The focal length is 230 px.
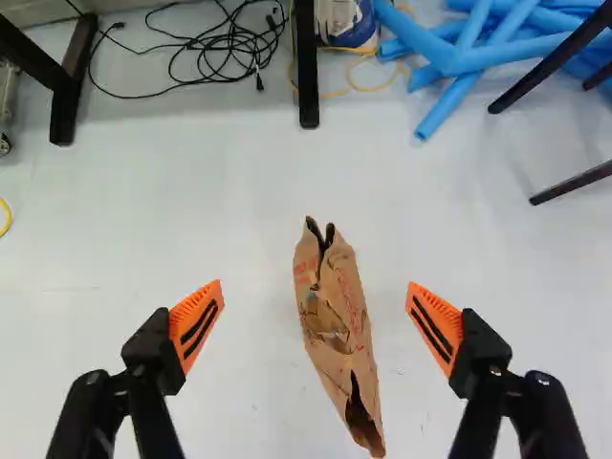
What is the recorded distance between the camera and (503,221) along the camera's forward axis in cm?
73.5

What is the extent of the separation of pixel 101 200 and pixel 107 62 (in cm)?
57.7

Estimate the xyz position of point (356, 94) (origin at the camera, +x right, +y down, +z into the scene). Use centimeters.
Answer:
(14.6, -51.8, 81.6)

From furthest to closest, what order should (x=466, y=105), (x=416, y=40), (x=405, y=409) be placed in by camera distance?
(x=466, y=105) → (x=416, y=40) → (x=405, y=409)

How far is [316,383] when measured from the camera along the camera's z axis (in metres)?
0.656

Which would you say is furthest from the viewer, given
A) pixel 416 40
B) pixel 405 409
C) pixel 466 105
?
pixel 466 105

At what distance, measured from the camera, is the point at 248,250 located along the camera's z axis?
72.5 centimetres

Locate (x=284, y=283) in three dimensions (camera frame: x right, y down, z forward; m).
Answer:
(-0.095, 0.139, 0.706)

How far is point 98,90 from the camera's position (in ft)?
2.739

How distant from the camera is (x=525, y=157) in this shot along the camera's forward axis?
774 millimetres

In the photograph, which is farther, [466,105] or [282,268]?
[466,105]

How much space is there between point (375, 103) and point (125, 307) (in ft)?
3.474

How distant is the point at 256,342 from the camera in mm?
676

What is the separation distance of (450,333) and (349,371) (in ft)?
0.926

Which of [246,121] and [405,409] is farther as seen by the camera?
[246,121]

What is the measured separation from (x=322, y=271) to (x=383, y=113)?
2.223 ft

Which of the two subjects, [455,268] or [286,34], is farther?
[286,34]

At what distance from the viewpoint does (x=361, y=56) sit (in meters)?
0.838

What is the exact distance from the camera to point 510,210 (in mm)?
741

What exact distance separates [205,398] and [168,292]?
32.7 cm

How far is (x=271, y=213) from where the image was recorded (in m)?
0.745

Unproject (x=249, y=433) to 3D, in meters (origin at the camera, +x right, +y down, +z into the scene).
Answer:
(-0.186, 0.547, 0.634)

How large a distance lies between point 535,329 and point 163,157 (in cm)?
131.3
